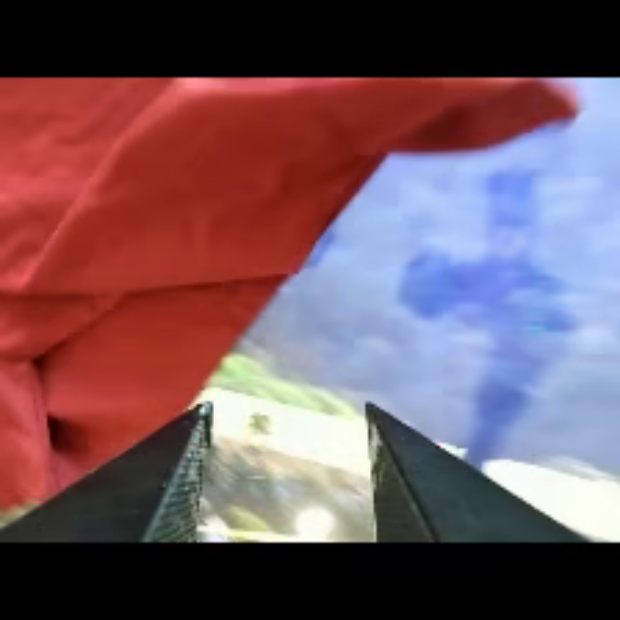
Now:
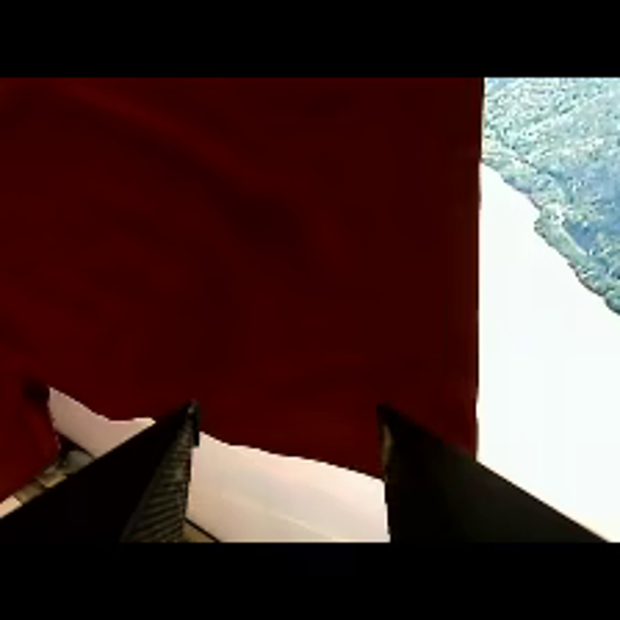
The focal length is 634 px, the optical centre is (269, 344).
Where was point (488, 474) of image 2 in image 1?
on the gripper
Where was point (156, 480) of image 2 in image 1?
on the gripper
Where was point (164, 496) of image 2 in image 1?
on the gripper
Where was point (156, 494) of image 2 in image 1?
on the gripper
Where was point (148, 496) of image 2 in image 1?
on the gripper
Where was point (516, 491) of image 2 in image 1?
on the gripper
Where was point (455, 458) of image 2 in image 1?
on the gripper
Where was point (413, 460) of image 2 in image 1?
on the gripper
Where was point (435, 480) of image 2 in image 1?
on the gripper
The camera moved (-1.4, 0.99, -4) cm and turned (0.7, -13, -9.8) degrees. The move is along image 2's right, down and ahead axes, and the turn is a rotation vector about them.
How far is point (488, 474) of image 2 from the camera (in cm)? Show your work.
In image 1: it moves with the camera, so can't triangulate
Estimated depth ≈ 12.3 cm
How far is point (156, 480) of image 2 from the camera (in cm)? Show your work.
In image 1: it moves with the camera, so can't triangulate
Estimated depth ≈ 12.6 cm
